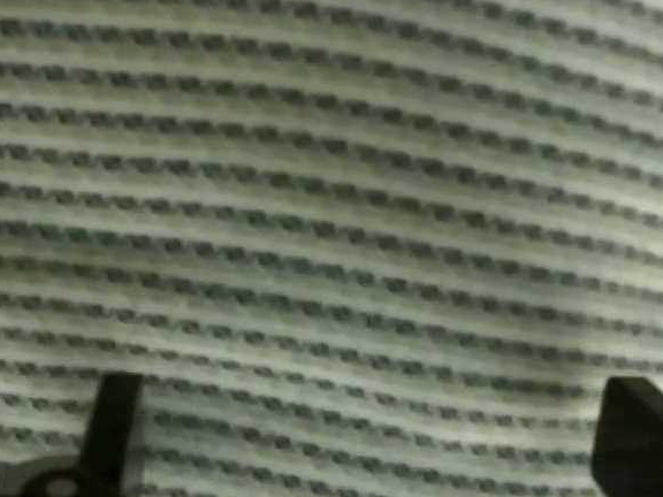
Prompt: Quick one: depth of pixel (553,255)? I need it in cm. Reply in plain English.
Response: The depth is 17 centimeters.

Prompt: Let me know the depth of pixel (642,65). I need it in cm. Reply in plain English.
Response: I'd say 17 centimeters.

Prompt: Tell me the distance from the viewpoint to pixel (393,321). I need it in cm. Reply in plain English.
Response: 16 centimeters or so.

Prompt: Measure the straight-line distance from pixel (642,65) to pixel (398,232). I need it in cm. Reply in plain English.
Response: Approximately 5 centimeters.

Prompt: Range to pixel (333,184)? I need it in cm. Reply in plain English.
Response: 16 centimeters from the camera.

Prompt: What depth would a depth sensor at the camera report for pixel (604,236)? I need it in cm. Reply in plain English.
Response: Roughly 17 centimeters.

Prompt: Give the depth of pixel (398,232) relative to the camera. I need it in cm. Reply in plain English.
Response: Estimated at 16 centimeters.

